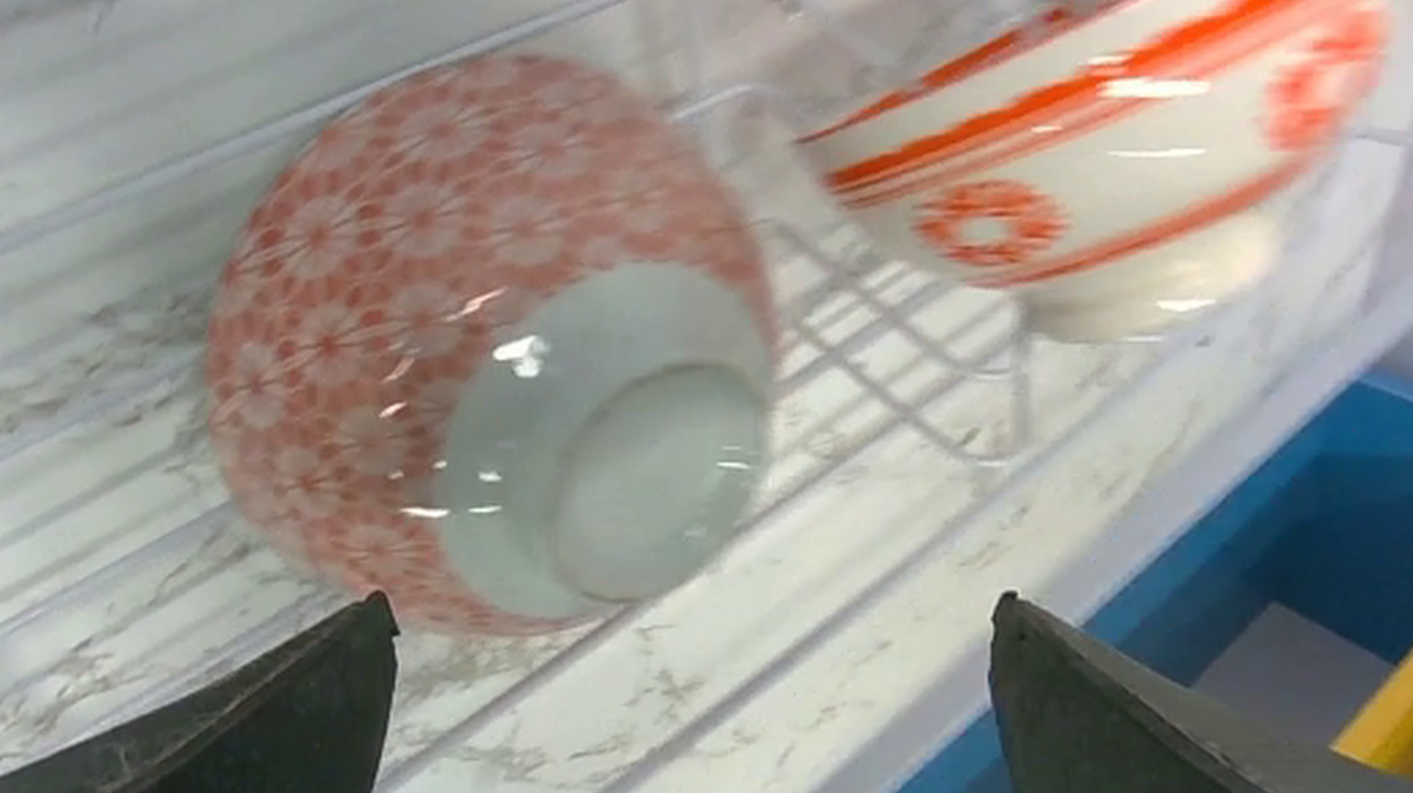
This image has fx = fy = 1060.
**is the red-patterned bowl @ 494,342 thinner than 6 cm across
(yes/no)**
no

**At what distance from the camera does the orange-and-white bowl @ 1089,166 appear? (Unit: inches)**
6.5

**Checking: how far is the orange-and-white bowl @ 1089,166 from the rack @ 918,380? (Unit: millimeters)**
193

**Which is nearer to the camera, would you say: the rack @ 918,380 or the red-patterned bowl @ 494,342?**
red-patterned bowl

